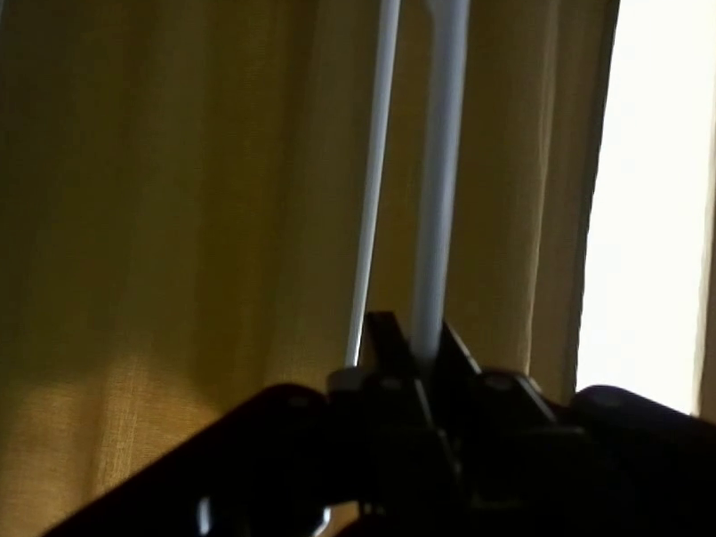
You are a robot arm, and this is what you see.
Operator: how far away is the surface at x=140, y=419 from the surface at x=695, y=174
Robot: ~36.8 inches
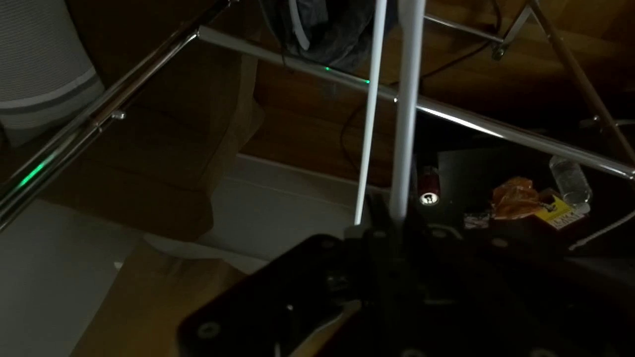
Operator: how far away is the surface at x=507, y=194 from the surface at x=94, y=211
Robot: ~51.6 inches
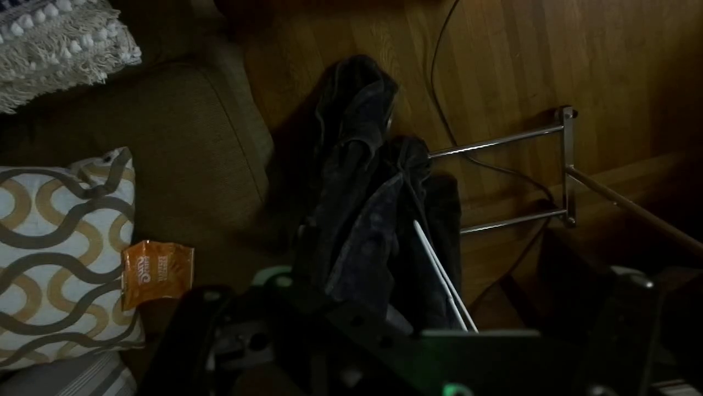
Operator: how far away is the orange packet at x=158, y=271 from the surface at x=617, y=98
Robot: ~51.8 inches
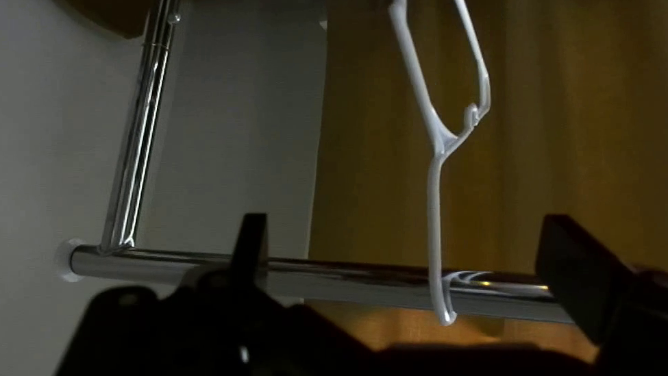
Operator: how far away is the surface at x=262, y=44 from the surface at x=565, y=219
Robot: ~63.2 inches
